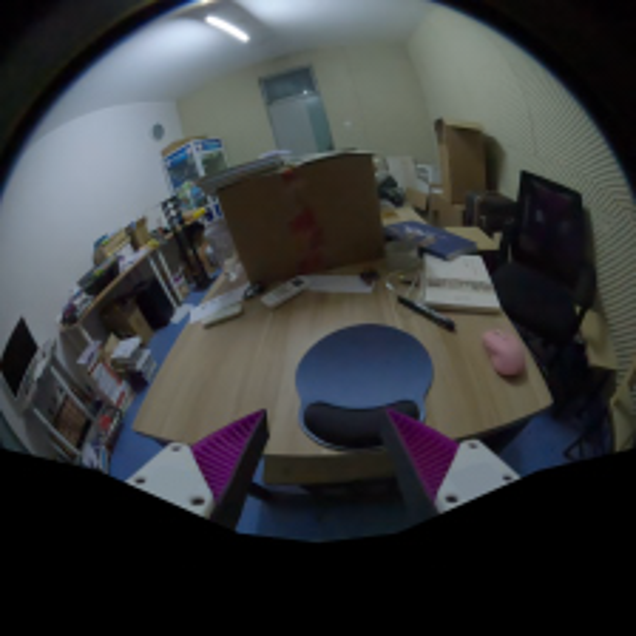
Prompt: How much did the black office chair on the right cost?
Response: Can't tell from a photo.

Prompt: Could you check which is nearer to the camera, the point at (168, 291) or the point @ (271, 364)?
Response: The point @ (271, 364)

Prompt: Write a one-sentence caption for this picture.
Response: A gripper with purple ridged fingers faces a wooden desk in a cluttered office.

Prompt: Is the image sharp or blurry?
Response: Somewhat blurry and low-resolution.

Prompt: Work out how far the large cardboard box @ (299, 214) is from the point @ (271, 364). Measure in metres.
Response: 0.389 m

